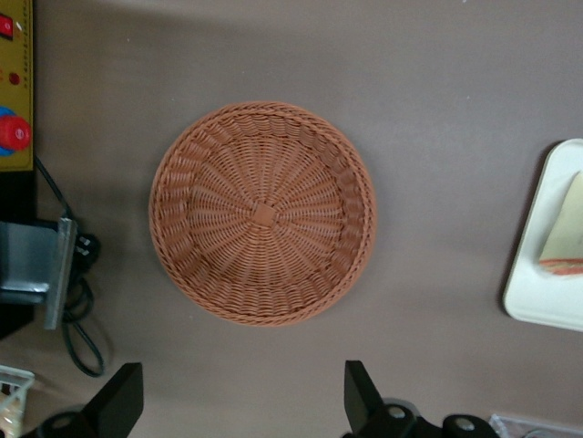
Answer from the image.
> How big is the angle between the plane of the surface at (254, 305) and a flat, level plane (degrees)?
56°
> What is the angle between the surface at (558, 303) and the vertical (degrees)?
89°
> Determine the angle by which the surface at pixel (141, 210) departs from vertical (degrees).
90°
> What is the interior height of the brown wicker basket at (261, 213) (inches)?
2 inches
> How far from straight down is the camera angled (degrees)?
10°
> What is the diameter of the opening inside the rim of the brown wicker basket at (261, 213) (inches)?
11 inches
